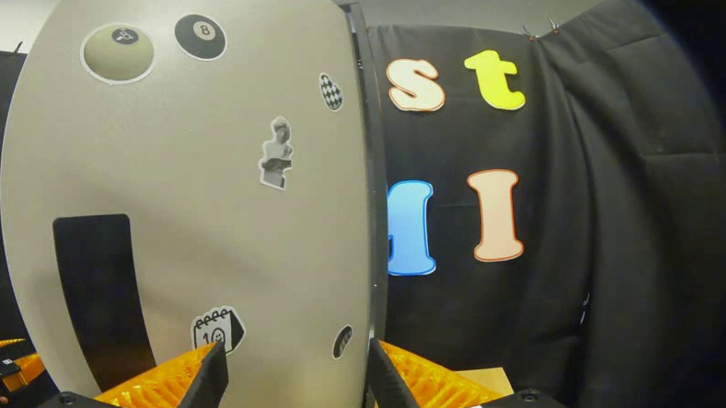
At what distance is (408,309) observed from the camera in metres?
0.794

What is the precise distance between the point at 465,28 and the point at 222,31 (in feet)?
3.644

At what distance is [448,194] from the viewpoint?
814mm

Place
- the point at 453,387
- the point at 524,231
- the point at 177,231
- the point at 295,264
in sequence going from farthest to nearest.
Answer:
the point at 524,231 → the point at 295,264 → the point at 177,231 → the point at 453,387

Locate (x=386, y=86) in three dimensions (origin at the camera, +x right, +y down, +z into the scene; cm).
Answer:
(9.4, -42.5, 87.5)

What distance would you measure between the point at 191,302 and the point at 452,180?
0.778 meters

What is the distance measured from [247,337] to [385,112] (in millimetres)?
812

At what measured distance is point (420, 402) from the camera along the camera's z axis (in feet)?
0.275

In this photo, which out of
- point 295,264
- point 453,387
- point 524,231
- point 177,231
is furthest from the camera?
point 524,231

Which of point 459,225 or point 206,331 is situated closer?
point 206,331

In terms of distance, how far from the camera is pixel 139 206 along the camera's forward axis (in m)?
0.119

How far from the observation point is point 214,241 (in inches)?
6.45

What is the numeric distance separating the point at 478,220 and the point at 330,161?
639 mm

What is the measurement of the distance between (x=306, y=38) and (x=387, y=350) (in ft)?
1.070

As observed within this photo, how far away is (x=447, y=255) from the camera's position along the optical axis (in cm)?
80.0

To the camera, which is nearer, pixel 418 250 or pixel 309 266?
pixel 309 266

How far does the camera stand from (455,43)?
0.898 m

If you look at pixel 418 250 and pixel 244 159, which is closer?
pixel 244 159

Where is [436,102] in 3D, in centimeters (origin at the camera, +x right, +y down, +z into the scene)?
(24.3, -35.7, 85.1)

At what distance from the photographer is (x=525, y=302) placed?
74.9 centimetres

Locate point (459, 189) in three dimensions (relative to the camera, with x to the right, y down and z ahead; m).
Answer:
(0.281, -0.049, 0.814)

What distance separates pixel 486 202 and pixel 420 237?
229mm

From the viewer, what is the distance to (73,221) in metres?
0.084
